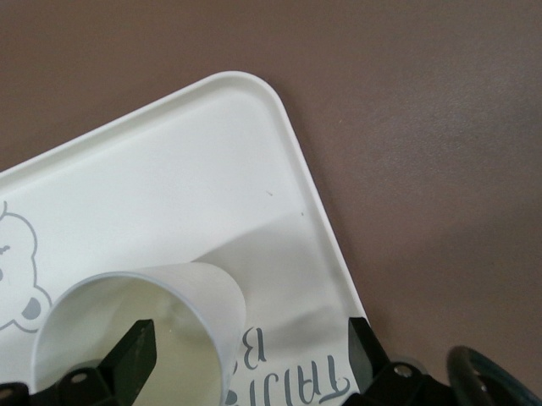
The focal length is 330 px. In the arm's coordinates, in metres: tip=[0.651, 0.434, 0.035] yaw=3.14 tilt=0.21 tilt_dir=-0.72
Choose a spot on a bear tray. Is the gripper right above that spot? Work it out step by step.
Bear tray: pixel (168, 186)
Spot straight below the gripper: (251, 323)
Gap right in the picture ≈ -0.057 m
Gap up in the picture ≈ 0.073 m
Picture right, in the arm's axes = (cos(yaw), sin(yaw)) = (cos(3.14), sin(3.14)) = (-1.000, 0.002)
Picture up, in the arm's axes = (-sin(yaw), cos(yaw)) = (-0.002, -1.000)
Move = gap right × picture right + gap up × picture up = -0.057 × (-1.000, 0.002) + 0.073 × (-0.002, -1.000) = (0.057, -0.073) m
Goal = tip + move = (0.651, 0.434) + (0.057, -0.073) = (0.708, 0.361) m
Distance to move = √(0.057² + (-0.073)²) = 0.093 m
Lined up (within 0.02 m)? 0.093 ≥ 0.02, so no
